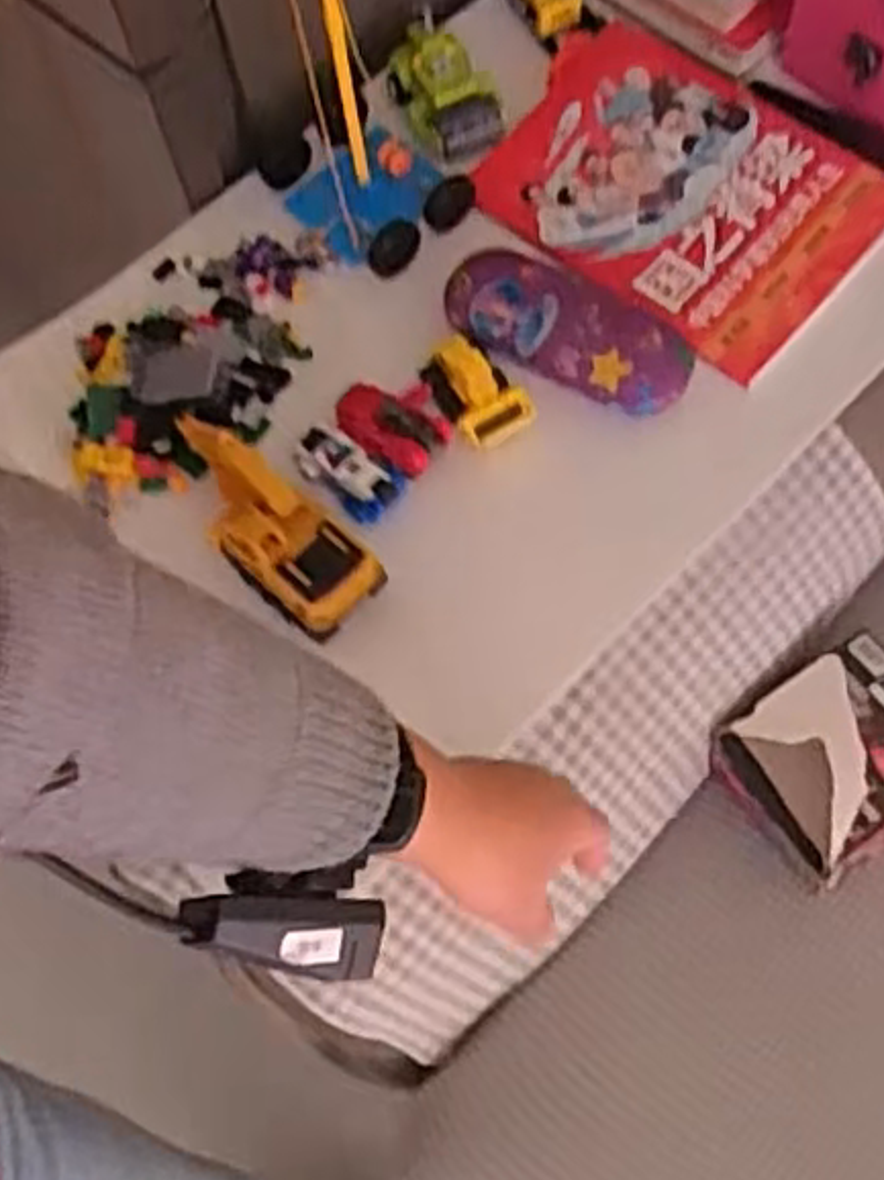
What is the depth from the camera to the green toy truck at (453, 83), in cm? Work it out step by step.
Opposite edges: (404, 34), (485, 151)
Actual size across the line of sight ≈ 9.4 cm
Apparent size = √((485 − 404)² + (151 − 34)²) = 142 px
Focal length ≈ 1310 px
Distance = focal length × actual size ÷ apparent size = 1310 × 9.4 ÷ 142 = 86.7 cm
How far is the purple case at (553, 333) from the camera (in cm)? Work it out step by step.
Opposite edges: (451, 272), (685, 392)
Actual size across the line of sight ≈ 15.7 cm
Apparent size = √((685 − 451)² + (392 − 272)²) = 263 px
Distance = focal length × actual size ÷ apparent size = 1310 × 15.7 ÷ 263 = 78.2 cm
